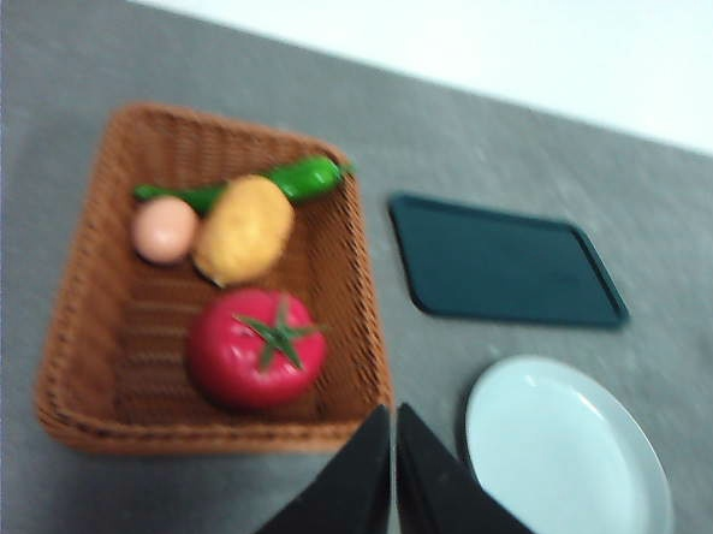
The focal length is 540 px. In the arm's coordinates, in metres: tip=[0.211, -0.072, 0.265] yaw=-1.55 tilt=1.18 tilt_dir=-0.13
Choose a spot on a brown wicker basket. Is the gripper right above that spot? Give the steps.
Brown wicker basket: at (72, 349)
Going straight down, the gripper lands: below the picture
Error right in the picture ≈ -0.121 m
Error up in the picture ≈ 0.123 m
Picture right, in the arm's axes = (cos(yaw), sin(yaw)) = (cos(-1.55), sin(-1.55)) = (0.021, -1.000)
Picture up, in the arm's axes = (-sin(yaw), cos(yaw)) = (1.000, 0.021)
Move = error right * picture right + error up * picture up = -0.121 * (0.021, -1.000) + 0.123 * (1.000, 0.021) = (0.120, 0.124) m
Goal = tip + move = (0.211, -0.072) + (0.120, 0.124) = (0.331, 0.052) m
Length of the move = sqrt(0.120^2 + 0.124^2) = 0.173 m
Lined up (within 0.02 m)? 0.173 >= 0.02, so no
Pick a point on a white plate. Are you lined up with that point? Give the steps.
White plate: at (565, 462)
Going straight down, the gripper lands: below the picture
Error right in the picture ≈ 0.242 m
Error up in the picture ≈ 0.157 m
Picture right, in the arm's axes = (cos(yaw), sin(yaw)) = (cos(-1.55), sin(-1.55)) = (0.021, -1.000)
Picture up, in the arm's axes = (-sin(yaw), cos(yaw)) = (1.000, 0.021)
Move = error right * picture right + error up * picture up = 0.242 * (0.021, -1.000) + 0.157 * (1.000, 0.021) = (0.162, -0.239) m
Goal = tip + move = (0.211, -0.072) + (0.162, -0.239) = (0.373, -0.311) m
Length of the move = sqrt(0.162^2 + (-0.239)^2) = 0.289 m
Lined up (within 0.02 m)? 0.289 >= 0.02, so no
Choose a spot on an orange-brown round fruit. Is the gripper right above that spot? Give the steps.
Orange-brown round fruit: at (243, 230)
Going straight down, the gripper lands: below the picture
Error right in the picture ≈ -0.054 m
Error up in the picture ≈ 0.235 m
Picture right, in the arm's axes = (cos(yaw), sin(yaw)) = (cos(-1.55), sin(-1.55)) = (0.021, -1.000)
Picture up, in the arm's axes = (-sin(yaw), cos(yaw)) = (1.000, 0.021)
Move = error right * picture right + error up * picture up = -0.054 * (0.021, -1.000) + 0.235 * (1.000, 0.021) = (0.234, 0.059) m
Goal = tip + move = (0.211, -0.072) + (0.234, 0.059) = (0.445, -0.013) m
Length of the move = sqrt(0.234^2 + 0.059^2) = 0.241 m
Lined up (within 0.02 m)? 0.241 >= 0.02, so no
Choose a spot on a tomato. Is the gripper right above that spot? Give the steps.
Tomato: at (255, 346)
Going straight down, the gripper lands: below the picture
Error right in the picture ≈ -0.028 m
Error up in the picture ≈ 0.141 m
Picture right, in the arm's axes = (cos(yaw), sin(yaw)) = (cos(-1.55), sin(-1.55)) = (0.021, -1.000)
Picture up, in the arm's axes = (-sin(yaw), cos(yaw)) = (1.000, 0.021)
Move = error right * picture right + error up * picture up = -0.028 * (0.021, -1.000) + 0.141 * (1.000, 0.021) = (0.140, 0.031) m
Goal = tip + move = (0.211, -0.072) + (0.140, 0.031) = (0.351, -0.041) m
Length of the move = sqrt(0.140^2 + 0.031^2) = 0.143 m
Lined up (within 0.02 m)? 0.143 >= 0.02, so no
